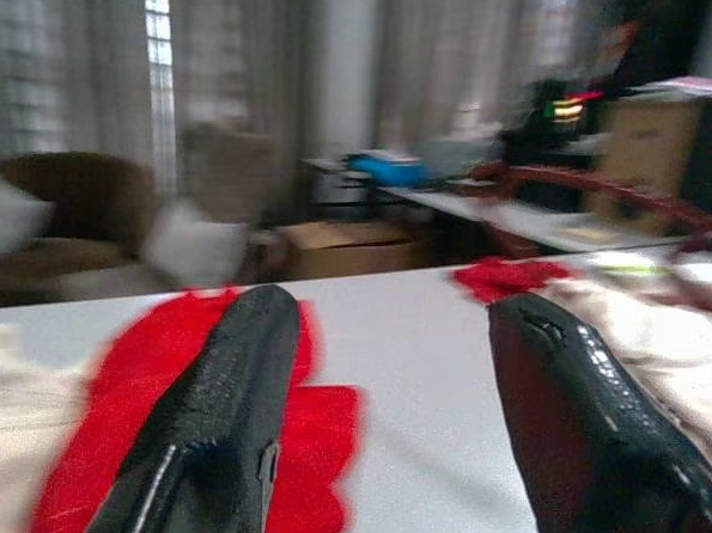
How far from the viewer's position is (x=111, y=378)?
0.400 metres

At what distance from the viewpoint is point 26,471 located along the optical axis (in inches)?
11.93

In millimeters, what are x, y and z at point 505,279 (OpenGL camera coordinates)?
(242, -21, -795)

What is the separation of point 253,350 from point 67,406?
0.355 meters

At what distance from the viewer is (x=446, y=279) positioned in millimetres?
834

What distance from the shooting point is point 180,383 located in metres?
0.067

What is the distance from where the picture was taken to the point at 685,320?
55.1 cm

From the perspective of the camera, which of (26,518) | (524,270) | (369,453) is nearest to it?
(26,518)

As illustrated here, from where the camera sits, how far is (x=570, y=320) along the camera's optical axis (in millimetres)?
79

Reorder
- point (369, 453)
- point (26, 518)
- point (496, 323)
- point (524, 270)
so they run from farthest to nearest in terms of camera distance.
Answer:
point (524, 270)
point (369, 453)
point (26, 518)
point (496, 323)

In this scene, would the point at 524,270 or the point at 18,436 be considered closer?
the point at 18,436

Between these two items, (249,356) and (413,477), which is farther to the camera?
(413,477)

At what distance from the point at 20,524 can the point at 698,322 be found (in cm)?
63.9

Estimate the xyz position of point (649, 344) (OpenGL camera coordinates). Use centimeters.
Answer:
(31.4, -8.4, -52.3)

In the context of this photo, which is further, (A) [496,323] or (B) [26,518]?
(B) [26,518]

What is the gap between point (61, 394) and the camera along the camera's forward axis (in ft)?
1.184

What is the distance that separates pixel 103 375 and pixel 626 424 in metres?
0.422

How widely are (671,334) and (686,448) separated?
565 mm

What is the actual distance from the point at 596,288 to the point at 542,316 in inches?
24.43

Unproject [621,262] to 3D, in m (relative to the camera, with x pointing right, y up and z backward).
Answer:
(0.504, 0.007, -0.932)

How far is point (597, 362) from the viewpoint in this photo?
0.232 ft

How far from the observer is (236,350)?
7.1 centimetres
